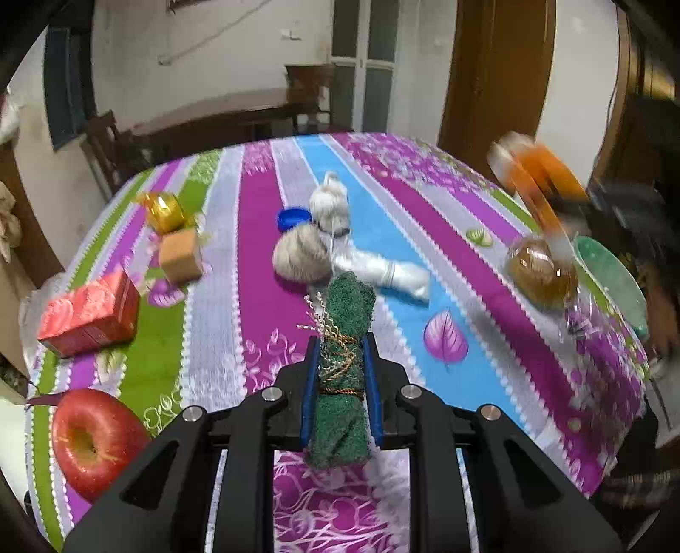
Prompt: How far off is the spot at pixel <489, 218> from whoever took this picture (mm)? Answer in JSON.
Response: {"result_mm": 338}

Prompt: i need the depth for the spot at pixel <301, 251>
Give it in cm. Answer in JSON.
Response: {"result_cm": 20.1}

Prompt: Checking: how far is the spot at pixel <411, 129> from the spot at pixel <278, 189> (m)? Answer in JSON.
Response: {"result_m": 2.468}

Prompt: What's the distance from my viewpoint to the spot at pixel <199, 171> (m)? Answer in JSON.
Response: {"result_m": 0.427}

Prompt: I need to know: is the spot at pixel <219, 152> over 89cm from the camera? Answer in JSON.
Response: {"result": false}

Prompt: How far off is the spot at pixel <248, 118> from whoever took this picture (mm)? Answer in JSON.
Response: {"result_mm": 924}

